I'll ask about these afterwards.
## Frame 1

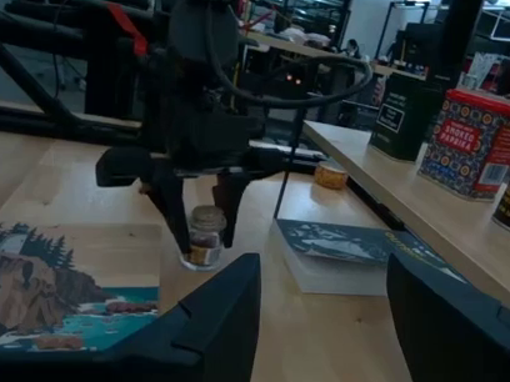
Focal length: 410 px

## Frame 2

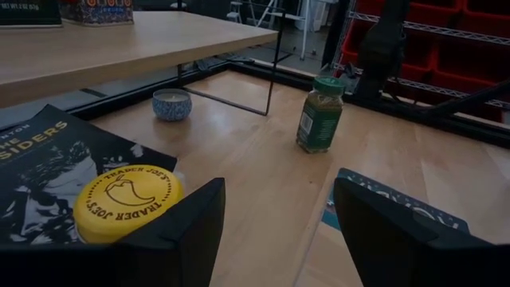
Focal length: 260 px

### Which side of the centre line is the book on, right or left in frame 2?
Left.

